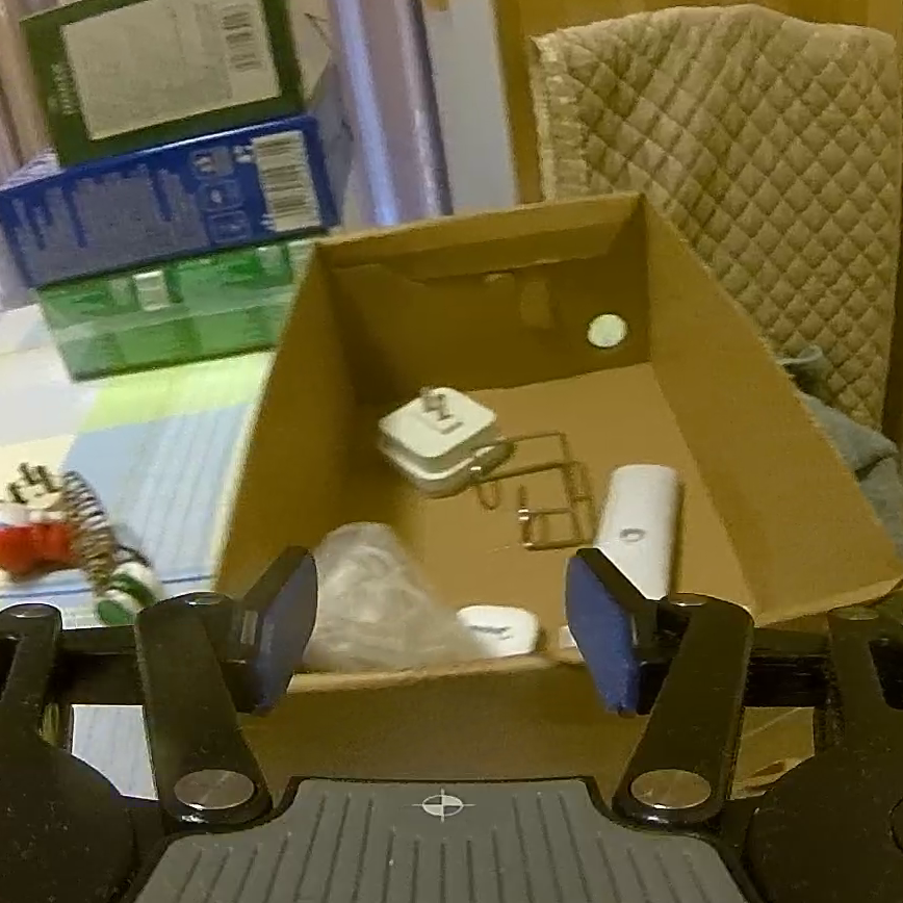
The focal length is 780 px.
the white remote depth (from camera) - 380mm
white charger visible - Yep
